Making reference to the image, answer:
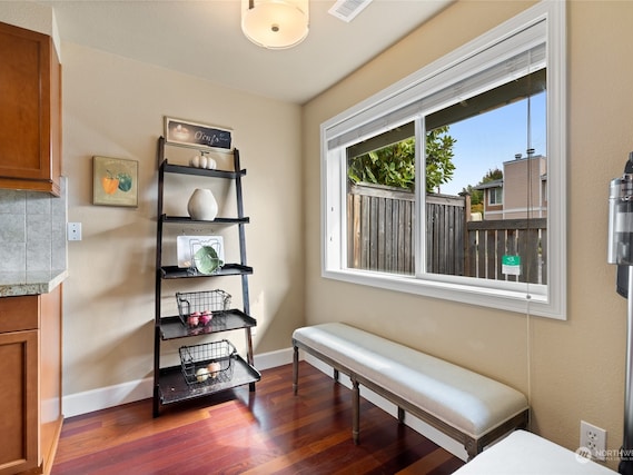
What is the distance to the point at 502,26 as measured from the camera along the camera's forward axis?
61.7 inches

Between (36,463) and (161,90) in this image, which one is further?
(161,90)

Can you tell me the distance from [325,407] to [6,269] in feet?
6.93

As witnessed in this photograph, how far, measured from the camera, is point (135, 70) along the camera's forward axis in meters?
2.24

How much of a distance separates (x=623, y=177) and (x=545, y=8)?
0.84m

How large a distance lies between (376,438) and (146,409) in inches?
60.0

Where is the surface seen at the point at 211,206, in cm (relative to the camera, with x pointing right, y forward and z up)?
(-77, 230, 23)

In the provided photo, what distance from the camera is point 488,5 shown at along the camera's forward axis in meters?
1.64

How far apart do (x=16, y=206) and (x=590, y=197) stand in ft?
9.33

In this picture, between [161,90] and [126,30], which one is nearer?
[126,30]

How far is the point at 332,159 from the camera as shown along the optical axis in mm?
2816

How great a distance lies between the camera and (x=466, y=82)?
1.78 metres

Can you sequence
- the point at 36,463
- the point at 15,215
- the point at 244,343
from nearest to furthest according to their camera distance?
the point at 36,463, the point at 15,215, the point at 244,343

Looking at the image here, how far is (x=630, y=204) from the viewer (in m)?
1.10

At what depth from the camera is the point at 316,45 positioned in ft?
6.92

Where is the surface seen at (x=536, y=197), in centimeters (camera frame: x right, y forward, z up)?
(102, 154, 19)

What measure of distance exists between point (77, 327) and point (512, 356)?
256cm

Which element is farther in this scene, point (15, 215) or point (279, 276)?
point (279, 276)

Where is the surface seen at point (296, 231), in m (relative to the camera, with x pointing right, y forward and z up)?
(-0.20, 3.03, 0.05)

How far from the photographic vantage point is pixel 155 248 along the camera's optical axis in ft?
7.57

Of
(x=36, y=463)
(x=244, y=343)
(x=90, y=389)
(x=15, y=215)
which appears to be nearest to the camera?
(x=36, y=463)

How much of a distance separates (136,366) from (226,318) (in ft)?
2.31

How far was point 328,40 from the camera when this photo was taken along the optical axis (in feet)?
6.77
